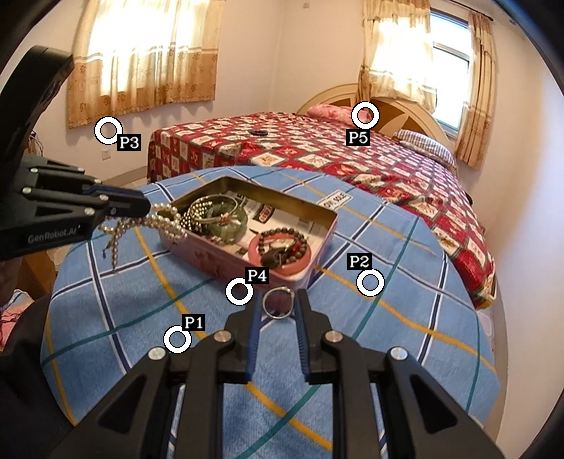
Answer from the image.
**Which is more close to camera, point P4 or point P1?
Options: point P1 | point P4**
point P1

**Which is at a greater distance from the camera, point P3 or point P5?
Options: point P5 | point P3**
point P5

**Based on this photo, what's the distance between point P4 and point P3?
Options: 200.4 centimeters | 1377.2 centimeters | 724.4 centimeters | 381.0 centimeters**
200.4 centimeters

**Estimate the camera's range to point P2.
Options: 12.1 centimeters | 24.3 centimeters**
24.3 centimeters

